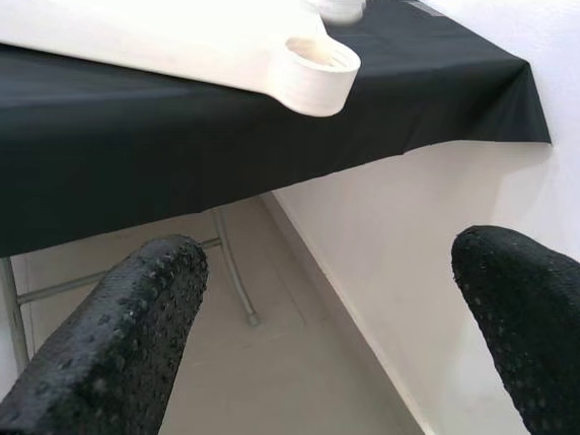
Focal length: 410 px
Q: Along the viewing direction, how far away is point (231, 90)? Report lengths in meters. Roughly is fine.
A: 0.29 meters
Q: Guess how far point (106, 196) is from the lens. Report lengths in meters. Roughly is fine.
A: 0.28 meters
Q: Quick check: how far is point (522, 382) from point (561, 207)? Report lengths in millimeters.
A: 477 millimeters
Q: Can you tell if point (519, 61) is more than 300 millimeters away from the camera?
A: yes
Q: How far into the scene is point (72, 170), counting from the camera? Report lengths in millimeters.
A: 251 millimeters
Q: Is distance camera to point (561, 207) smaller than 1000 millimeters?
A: yes
